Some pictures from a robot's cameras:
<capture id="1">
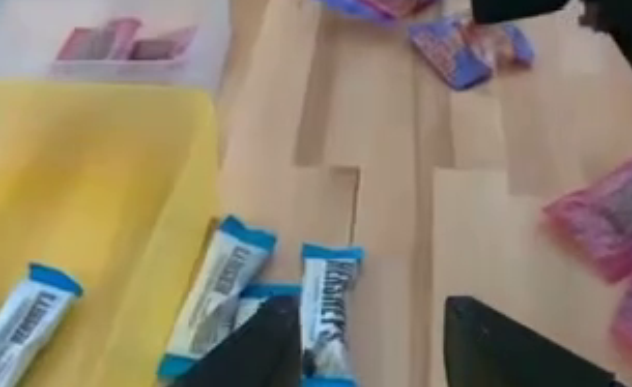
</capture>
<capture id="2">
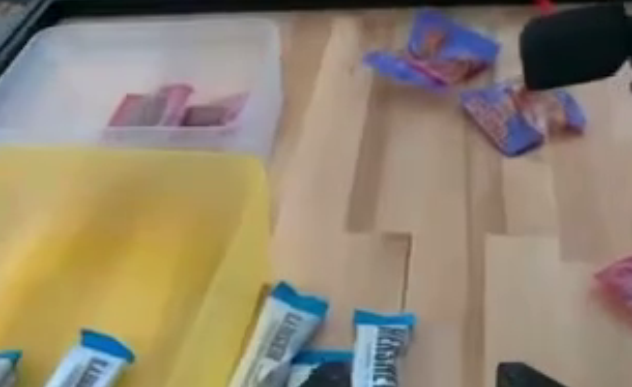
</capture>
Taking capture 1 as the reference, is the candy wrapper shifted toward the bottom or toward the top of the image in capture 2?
Toward the bottom
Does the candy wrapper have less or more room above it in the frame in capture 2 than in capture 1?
More
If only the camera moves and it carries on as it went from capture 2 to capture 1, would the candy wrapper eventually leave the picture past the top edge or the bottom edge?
The top edge
